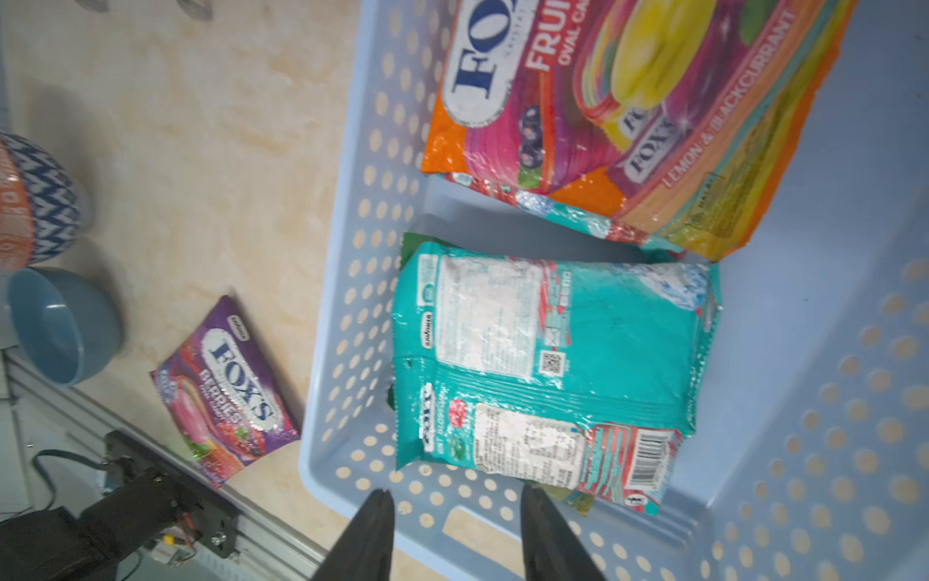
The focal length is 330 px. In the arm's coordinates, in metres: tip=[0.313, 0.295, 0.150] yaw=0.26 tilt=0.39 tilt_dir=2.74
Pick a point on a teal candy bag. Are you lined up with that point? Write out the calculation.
Teal candy bag: at (553, 348)
Where the gripper would land: (507, 378)
Gap right in the image ≈ 0.022 m
Gap up in the image ≈ 0.017 m
Image right, in the arm's axes = (cos(yaw), sin(yaw)) = (cos(0.26), sin(0.26)) = (0.966, 0.257)
Image up, in the arm's axes = (-sin(yaw), cos(yaw)) = (-0.257, 0.966)
Move = gap right · image right + gap up · image up = 0.022 · (0.966, 0.257) + 0.017 · (-0.257, 0.966) = (0.017, 0.022) m
Target = tip + move = (0.313, 0.295) + (0.017, 0.022) = (0.330, 0.317) m
Length of the move = √(0.017² + 0.022²) = 0.028 m
Lined up (within 0.02 m)? 0.028 ≥ 0.02, so no
